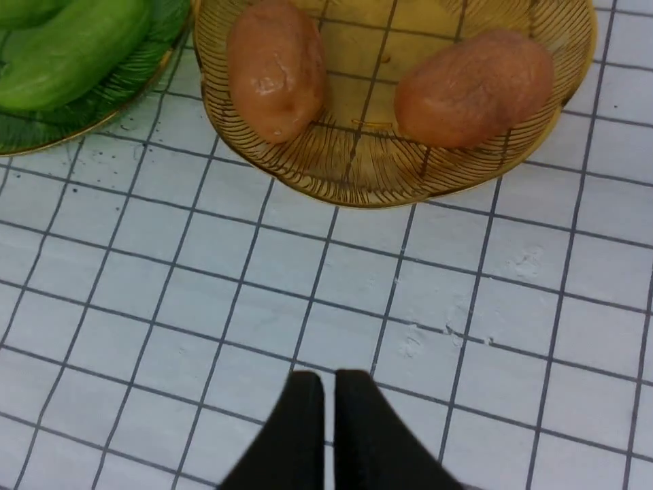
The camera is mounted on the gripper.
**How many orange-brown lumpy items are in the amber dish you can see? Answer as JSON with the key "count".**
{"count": 2}

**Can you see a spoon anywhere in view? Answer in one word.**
No

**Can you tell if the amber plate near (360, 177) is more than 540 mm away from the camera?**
no

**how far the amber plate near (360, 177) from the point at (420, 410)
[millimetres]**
about 154 mm

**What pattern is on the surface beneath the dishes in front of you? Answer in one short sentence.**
The surface is white with a grid of thin dark lines.

